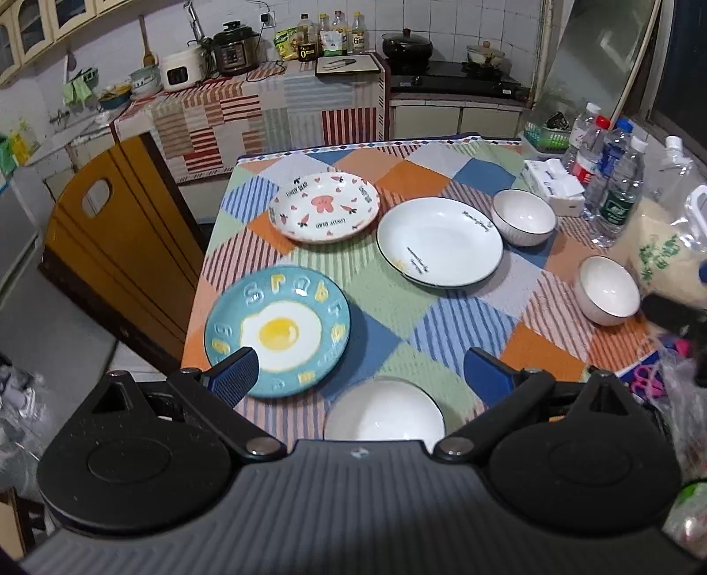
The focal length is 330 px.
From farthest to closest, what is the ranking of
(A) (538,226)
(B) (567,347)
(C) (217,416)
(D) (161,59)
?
(D) (161,59) → (A) (538,226) → (B) (567,347) → (C) (217,416)

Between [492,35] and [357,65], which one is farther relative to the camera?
[492,35]

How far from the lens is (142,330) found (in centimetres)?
54.5

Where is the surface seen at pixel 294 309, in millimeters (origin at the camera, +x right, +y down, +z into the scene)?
(-89, 48, 457)

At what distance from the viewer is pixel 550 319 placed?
0.43 meters

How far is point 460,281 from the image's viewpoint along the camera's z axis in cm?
46.9

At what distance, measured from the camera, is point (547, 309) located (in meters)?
0.44

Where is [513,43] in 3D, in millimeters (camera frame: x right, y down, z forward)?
(853, -1275, 1343)

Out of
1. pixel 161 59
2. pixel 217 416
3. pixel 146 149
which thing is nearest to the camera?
pixel 217 416

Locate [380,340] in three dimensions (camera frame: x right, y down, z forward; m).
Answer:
(0.029, 0.086, 0.426)

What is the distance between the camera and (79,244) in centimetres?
41.7

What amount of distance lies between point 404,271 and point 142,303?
20.31 inches

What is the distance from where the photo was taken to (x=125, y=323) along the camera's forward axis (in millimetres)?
494

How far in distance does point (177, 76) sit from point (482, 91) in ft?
4.83

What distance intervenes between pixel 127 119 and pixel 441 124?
1521 mm

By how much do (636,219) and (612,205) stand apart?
0.07 meters

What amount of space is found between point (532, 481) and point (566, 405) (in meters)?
0.04

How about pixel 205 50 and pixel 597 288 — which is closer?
pixel 597 288

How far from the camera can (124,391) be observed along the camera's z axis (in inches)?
2.88

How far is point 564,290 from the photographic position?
1.500 feet

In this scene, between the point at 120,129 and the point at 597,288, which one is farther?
the point at 120,129

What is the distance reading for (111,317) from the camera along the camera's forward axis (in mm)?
461

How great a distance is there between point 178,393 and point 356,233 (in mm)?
458
